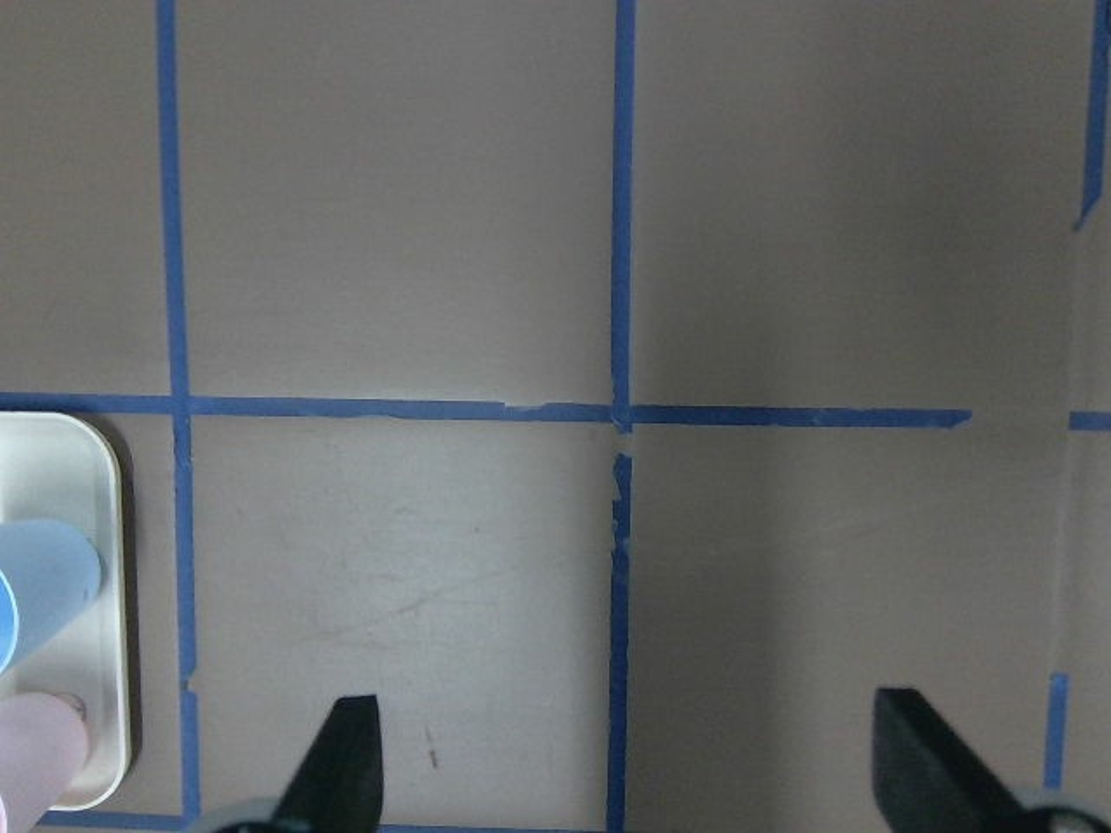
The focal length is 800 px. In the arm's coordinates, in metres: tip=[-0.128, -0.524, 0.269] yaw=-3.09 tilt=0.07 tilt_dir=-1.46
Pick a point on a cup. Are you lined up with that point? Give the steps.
Cup: pixel (47, 563)
Where the gripper would land: (590, 501)
Offset right in the picture ≈ -0.272 m
Offset up in the picture ≈ -0.019 m
Picture right, in the arm's axes = (cos(yaw), sin(yaw)) = (cos(-3.09), sin(-3.09)) = (-0.999, -0.052)
Picture up, in the arm's axes = (-sin(yaw), cos(yaw)) = (0.052, -0.999)
Move = offset right * picture right + offset up * picture up = -0.272 * (-0.999, -0.052) + (-0.019) * (0.052, -0.999) = (0.271, 0.033) m
Goal = tip + move = (-0.128, -0.524) + (0.271, 0.033) = (0.143, -0.491) m
Distance to move = sqrt(0.271^2 + 0.033^2) = 0.273 m
Lined up (within 0.02 m)? 0.273 >= 0.02, so no
